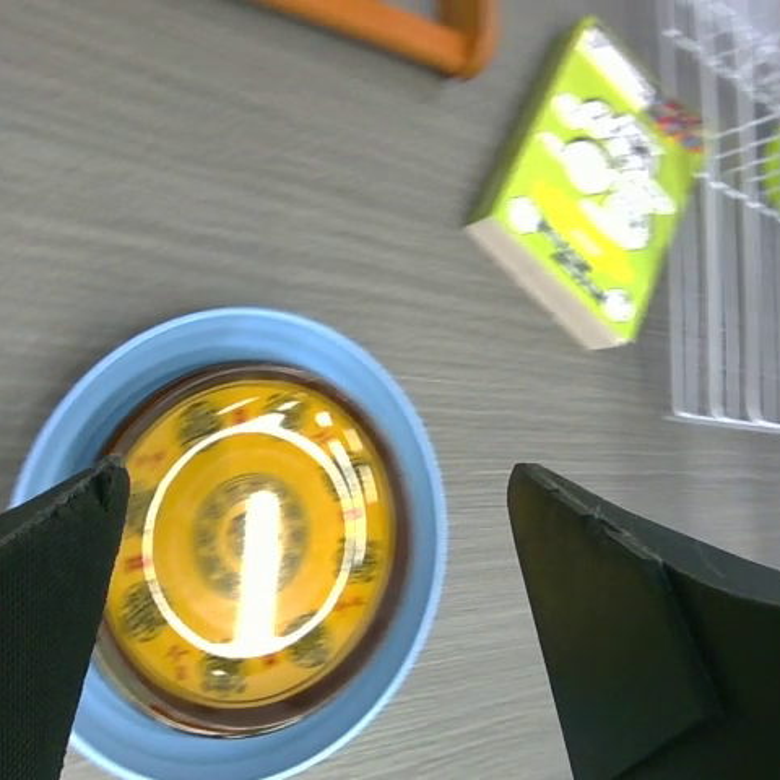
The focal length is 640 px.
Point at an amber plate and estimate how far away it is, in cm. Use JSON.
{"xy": [229, 642], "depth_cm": 26.7}
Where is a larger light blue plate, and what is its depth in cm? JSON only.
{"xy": [114, 735], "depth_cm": 24.1}
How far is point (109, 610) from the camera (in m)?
0.238
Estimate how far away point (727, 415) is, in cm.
51.8
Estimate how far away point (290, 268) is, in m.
0.323
